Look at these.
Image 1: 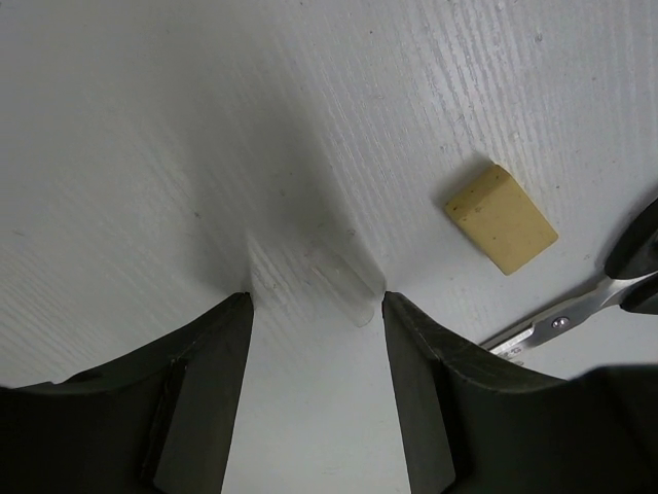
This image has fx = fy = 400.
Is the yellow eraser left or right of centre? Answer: right
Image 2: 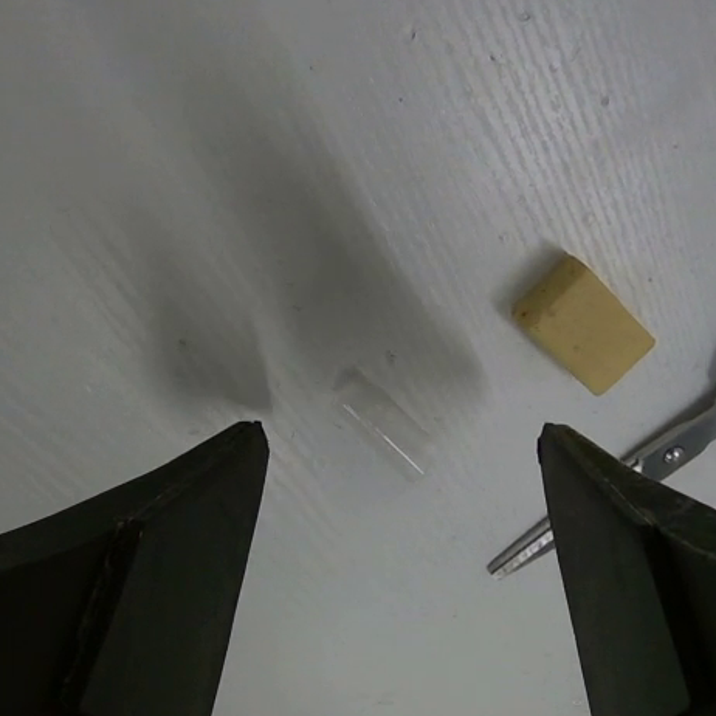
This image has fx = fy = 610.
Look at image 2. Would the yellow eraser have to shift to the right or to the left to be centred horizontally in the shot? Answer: left
